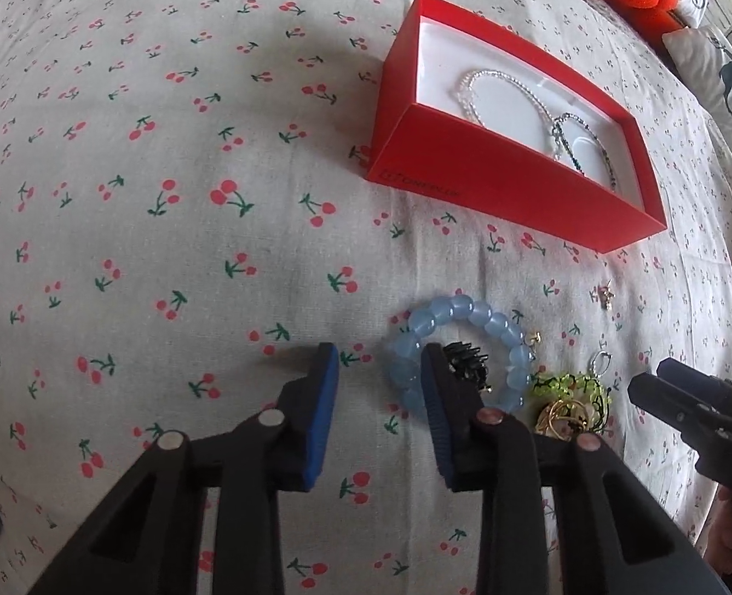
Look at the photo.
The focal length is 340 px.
**Question:** Need to know if the spot at x=506, y=34 is further from the camera than the spot at x=626, y=172.
1: No 2: Yes
**Answer:** 1

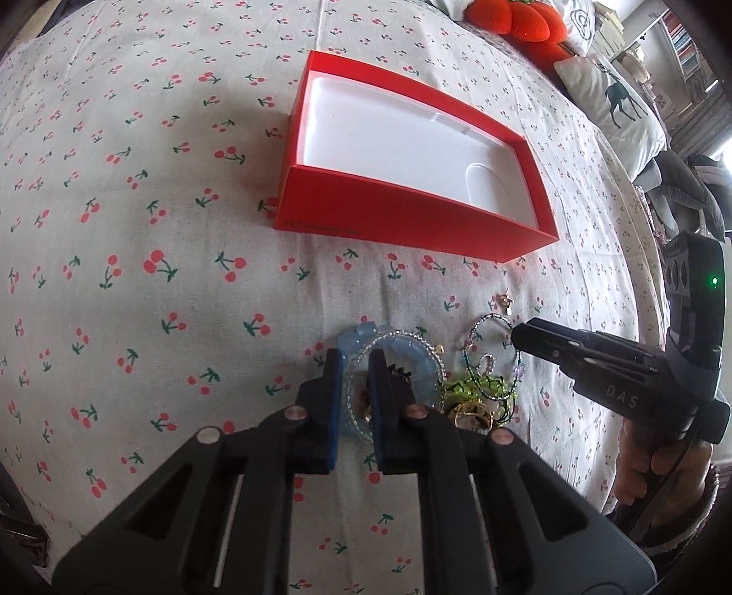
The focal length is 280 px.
**Question:** Need to know if the spot at x=345, y=348 is further from the camera than the spot at x=179, y=293.
1: Yes 2: No
**Answer:** 1

